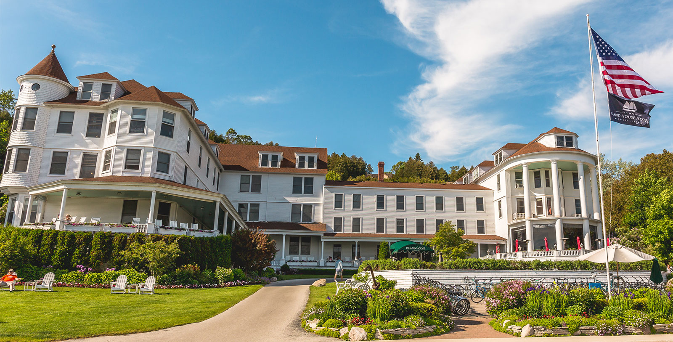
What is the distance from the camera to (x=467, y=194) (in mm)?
46781

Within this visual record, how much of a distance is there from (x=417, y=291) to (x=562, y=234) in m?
28.0

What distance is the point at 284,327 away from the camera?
13383 millimetres

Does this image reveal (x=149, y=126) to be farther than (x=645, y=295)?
Yes

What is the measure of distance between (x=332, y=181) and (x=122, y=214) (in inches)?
929

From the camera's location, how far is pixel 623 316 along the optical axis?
14.2 metres

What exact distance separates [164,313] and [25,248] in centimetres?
1178

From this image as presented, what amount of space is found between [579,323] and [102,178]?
24685 mm

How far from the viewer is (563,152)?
132ft

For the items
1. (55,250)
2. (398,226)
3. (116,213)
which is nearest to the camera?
(55,250)

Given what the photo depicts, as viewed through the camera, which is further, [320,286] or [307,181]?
[307,181]

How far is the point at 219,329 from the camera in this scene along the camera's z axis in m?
12.7

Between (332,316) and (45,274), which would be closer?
(332,316)

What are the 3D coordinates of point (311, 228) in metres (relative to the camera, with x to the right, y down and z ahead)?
(-2.37, 5.56, 43.62)

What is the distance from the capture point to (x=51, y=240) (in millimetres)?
22156

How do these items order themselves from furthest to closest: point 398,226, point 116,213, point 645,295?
point 398,226, point 116,213, point 645,295

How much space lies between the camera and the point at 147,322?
42.1 ft

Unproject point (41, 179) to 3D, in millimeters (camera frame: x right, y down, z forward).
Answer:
(-19317, 578, 29594)

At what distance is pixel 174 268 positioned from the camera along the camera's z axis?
2278 centimetres

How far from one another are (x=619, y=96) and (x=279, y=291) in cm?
1670

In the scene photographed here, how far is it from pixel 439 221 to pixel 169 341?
38.0 metres

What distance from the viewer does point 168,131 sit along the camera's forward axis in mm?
29516

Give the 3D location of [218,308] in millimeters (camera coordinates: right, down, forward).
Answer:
(-4203, 4868, 16047)
